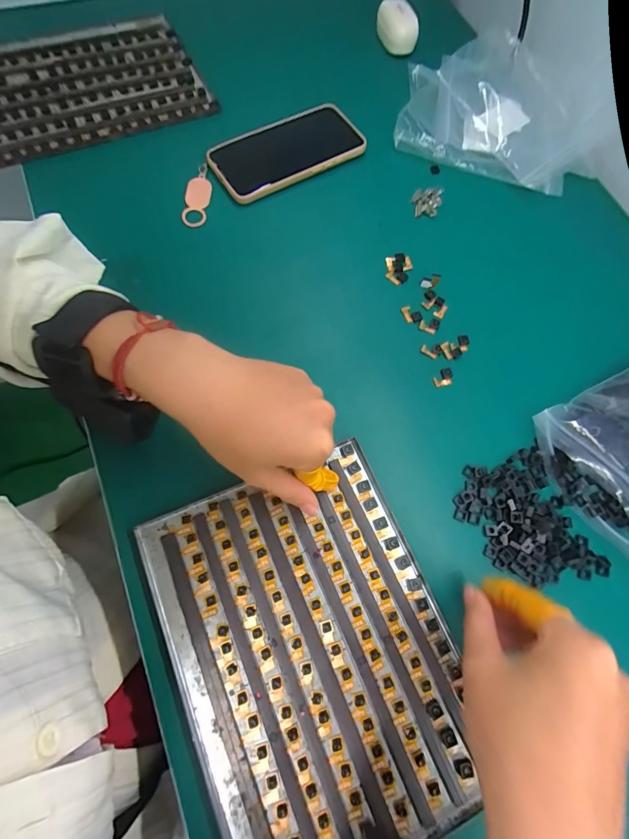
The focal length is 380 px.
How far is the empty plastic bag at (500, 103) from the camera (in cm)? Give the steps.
Edge pixels: (409, 79), (585, 130)
Actual size ≈ 21.2 cm
Apparent size = √((585 − 409)² + (130 − 79)²) = 183 px
Distance from the camera = focal length × actual size ÷ apparent size = 380 × 21.2 ÷ 183 = 44.0 cm
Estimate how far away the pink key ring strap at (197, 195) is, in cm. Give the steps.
Edge pixels: (205, 162), (192, 228)
Actual size ≈ 6.7 cm
Apparent size = √((205 − 192)² + (228 − 162)²) = 67 px
Distance from the camera = focal length × actual size ÷ apparent size = 380 × 6.7 ÷ 67 = 38.0 cm
